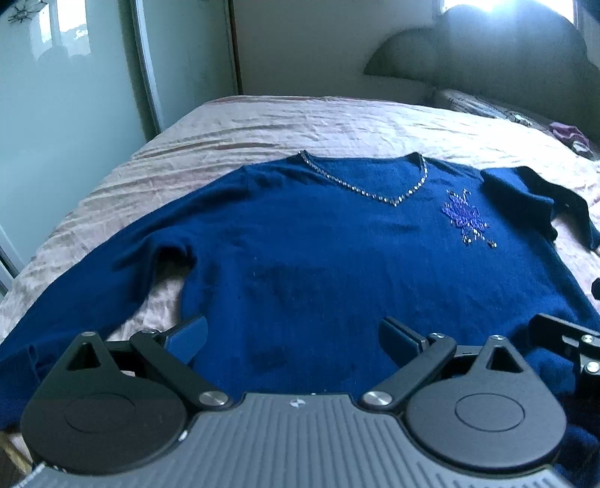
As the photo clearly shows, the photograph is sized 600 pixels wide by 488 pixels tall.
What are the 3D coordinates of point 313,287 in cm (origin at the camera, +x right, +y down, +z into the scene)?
(1.3, 2.9, 21.8)

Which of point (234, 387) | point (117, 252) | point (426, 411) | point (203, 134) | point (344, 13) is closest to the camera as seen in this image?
point (426, 411)

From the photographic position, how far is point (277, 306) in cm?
20.6

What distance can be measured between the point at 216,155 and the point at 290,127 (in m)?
0.168

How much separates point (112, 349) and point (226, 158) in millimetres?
376

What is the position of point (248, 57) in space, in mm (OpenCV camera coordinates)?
(-284, -1127, 1330)

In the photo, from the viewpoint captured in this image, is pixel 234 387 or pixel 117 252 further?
pixel 117 252

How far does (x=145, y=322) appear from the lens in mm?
195

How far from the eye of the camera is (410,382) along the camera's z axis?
68 millimetres

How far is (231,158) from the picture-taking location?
40.7 cm

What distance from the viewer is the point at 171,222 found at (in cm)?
28.9

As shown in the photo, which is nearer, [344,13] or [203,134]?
[203,134]

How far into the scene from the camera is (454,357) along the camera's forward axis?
0.273ft

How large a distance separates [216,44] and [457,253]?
1504 mm

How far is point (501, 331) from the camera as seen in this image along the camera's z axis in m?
0.173

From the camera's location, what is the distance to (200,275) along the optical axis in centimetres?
22.7

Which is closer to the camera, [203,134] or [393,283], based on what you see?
[393,283]

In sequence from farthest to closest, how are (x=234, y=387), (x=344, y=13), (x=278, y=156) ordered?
1. (x=344, y=13)
2. (x=278, y=156)
3. (x=234, y=387)

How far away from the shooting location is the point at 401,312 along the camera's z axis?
196 mm

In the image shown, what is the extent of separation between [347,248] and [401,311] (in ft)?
0.259

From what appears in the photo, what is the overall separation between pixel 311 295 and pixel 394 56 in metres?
1.503

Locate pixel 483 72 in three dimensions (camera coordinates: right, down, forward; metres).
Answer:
(1.022, -0.972, 1.021)

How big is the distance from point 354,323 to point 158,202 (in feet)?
0.930
